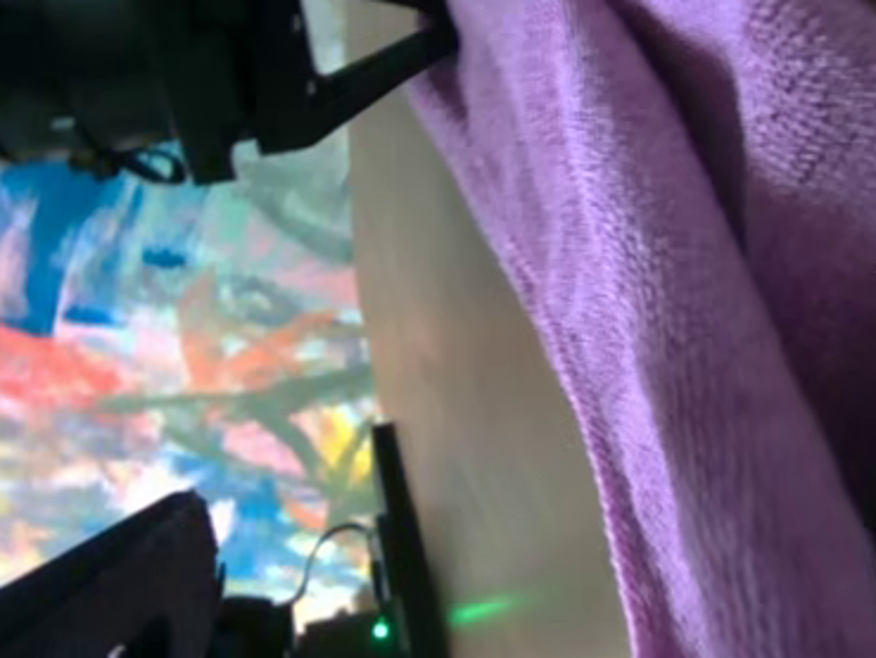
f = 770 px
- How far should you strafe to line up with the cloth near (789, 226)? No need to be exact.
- right: 3 cm
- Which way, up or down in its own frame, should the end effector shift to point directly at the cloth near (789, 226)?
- up
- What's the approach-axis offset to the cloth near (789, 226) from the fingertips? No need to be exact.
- 2 cm
